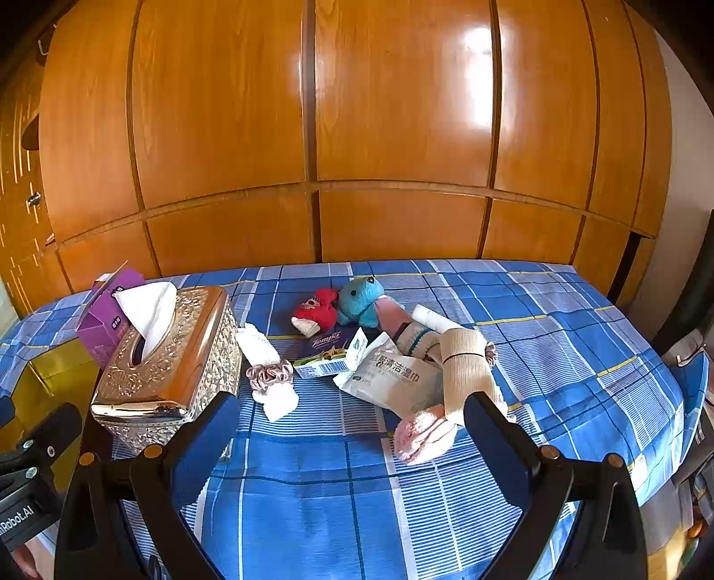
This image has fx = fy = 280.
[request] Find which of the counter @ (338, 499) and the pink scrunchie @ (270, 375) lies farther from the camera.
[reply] The pink scrunchie sits farther back.
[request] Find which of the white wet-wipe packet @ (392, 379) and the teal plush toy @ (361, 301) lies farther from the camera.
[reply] The teal plush toy sits farther back.
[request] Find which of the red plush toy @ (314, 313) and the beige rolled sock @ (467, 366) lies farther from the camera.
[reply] The red plush toy sits farther back.
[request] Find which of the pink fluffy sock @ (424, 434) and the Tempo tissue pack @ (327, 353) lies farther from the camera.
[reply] The Tempo tissue pack sits farther back.
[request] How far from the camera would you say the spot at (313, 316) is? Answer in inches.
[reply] Maybe 13.8 in.
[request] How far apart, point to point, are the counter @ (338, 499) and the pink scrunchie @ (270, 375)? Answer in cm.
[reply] Looks like 13.6 cm.
